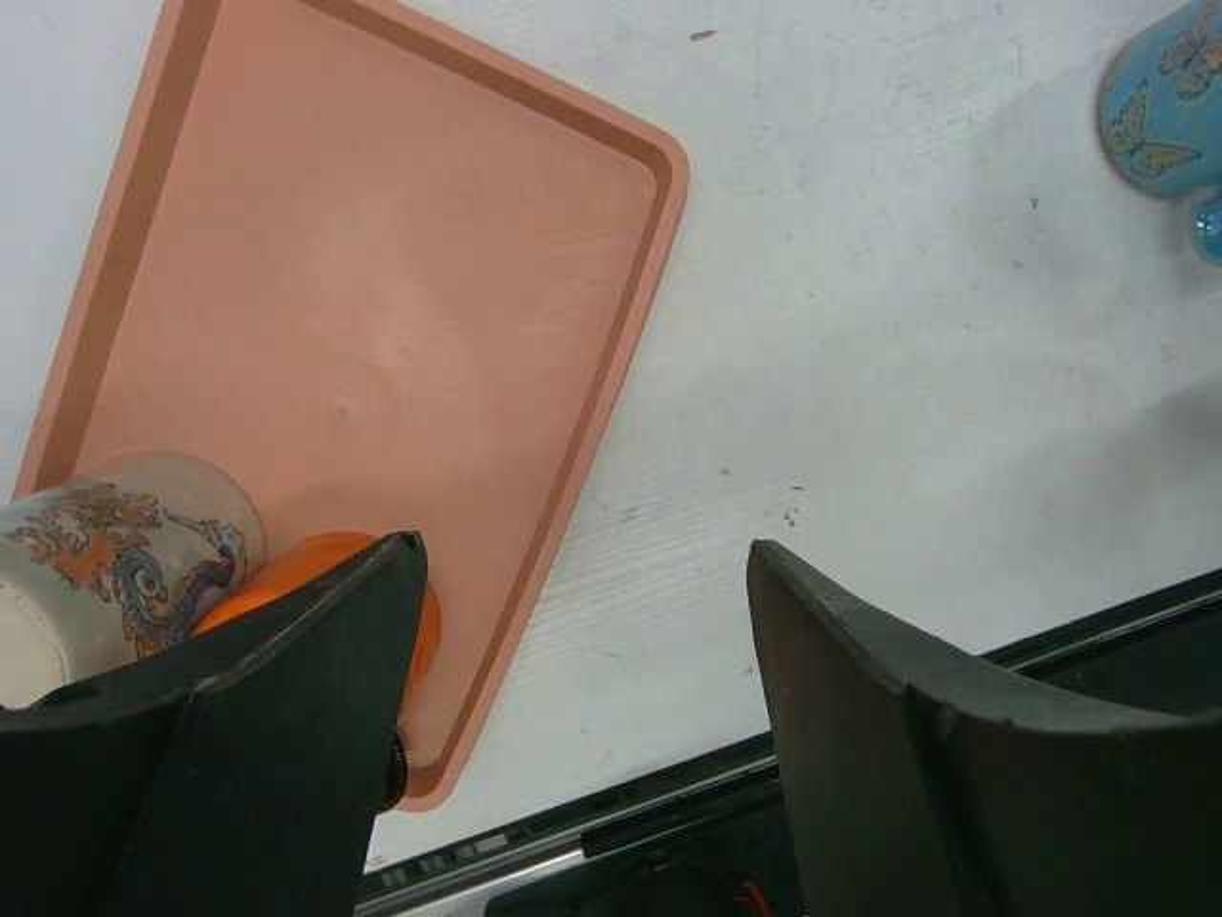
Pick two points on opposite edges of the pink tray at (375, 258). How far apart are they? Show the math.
Physical span ≈ 23.1 cm
Opposite edges: (79, 281), (585, 477)
Span in pixels = sqrt((585 - 79)^2 + (477 - 281)^2) = 543 px
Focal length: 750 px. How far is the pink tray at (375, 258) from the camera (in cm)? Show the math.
Distance from the camera = focal length * physical span / span in pixels = 750 * 23.1 / 543 = 31.9 cm
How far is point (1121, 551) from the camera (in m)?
0.402
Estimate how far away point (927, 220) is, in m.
0.370
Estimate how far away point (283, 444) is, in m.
0.347
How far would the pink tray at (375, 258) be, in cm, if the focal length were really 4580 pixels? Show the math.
Distance from the camera = focal length * physical span / span in pixels = 4580 * 23.1 / 543 = 194.8 cm
